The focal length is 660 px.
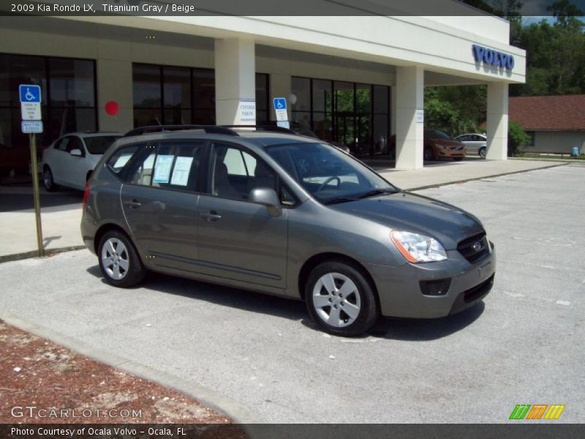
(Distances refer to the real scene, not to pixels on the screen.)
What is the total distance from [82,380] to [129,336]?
1.10m

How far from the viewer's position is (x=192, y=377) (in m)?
4.90

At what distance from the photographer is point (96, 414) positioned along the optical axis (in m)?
4.18

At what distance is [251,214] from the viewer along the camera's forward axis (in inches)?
243

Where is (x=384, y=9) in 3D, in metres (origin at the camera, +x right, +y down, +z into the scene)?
(2.94, -6.73, 21.00)

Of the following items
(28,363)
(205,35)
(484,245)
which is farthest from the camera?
(205,35)

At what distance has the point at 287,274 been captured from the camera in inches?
235

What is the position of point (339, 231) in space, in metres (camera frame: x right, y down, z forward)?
(0.41, 0.10, 5.64)

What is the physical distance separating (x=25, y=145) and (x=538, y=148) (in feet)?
155

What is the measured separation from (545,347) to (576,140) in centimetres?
5502

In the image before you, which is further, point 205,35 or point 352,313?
point 205,35

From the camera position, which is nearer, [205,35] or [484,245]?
[484,245]

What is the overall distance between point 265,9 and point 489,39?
16.8m

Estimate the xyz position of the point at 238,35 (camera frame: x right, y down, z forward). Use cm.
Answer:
(-129, -443, 1580)

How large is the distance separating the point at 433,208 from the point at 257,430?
122 inches

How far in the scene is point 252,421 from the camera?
410cm

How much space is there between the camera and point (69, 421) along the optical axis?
408 centimetres

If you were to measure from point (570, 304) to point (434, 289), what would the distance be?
2.22m

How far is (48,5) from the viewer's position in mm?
11789

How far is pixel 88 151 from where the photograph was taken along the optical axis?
615 inches

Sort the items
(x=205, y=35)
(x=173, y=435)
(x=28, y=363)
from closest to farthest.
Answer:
(x=173, y=435) < (x=28, y=363) < (x=205, y=35)

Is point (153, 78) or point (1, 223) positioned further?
point (153, 78)

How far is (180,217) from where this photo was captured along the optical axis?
6.65m
